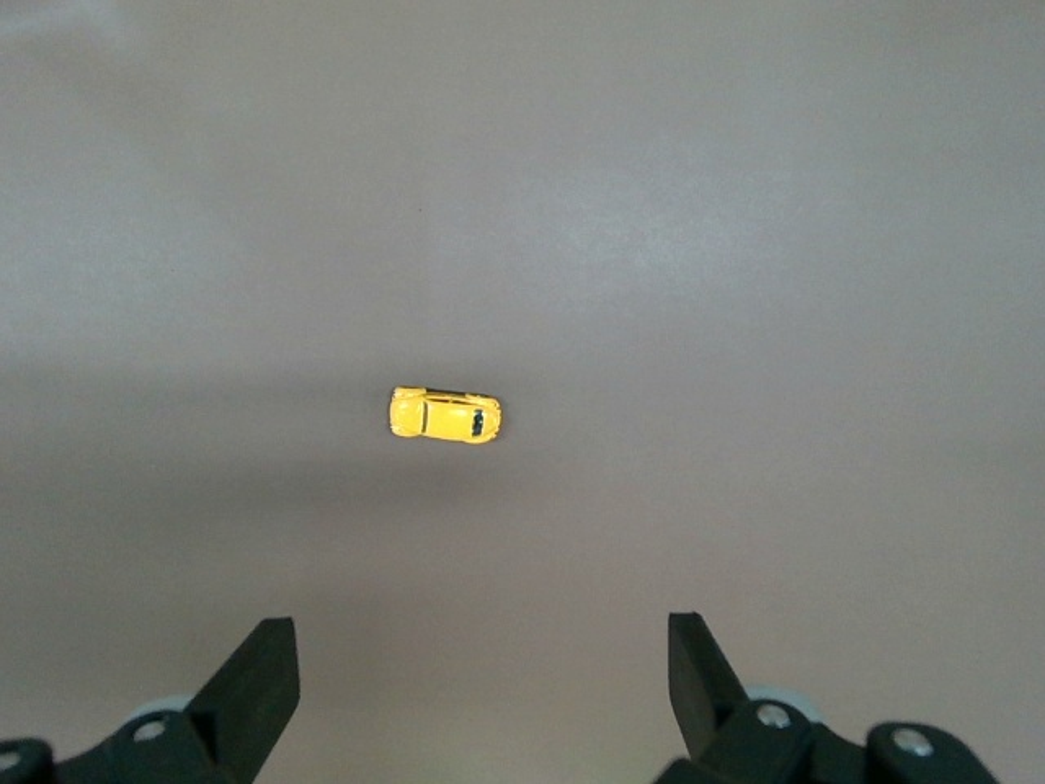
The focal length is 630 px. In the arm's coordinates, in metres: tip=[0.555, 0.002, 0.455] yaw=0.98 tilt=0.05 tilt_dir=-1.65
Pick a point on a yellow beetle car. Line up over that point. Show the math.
Yellow beetle car: pixel (466, 417)
Spot straight below the gripper: (530, 389)
Error right in the picture ≈ -0.058 m
Error up in the picture ≈ -0.019 m
Picture right, in the arm's axes = (cos(yaw), sin(yaw)) = (cos(0.98), sin(0.98)) = (0.557, 0.830)
Picture up, in the arm's axes = (-sin(yaw), cos(yaw)) = (-0.830, 0.557)
Move = error right · picture right + error up · picture up = -0.058 · (0.557, 0.830) + (-0.019) · (-0.830, 0.557) = (-0.017, -0.059) m
New position = tip + move = (0.555, 0.002) + (-0.017, -0.059) = (0.538, -0.057) m
Distance to move = √((-0.017)² + (-0.059)²) = 0.061 m
Lined up to begin with (within 0.02 m)? 0.061 ≥ 0.02, so no
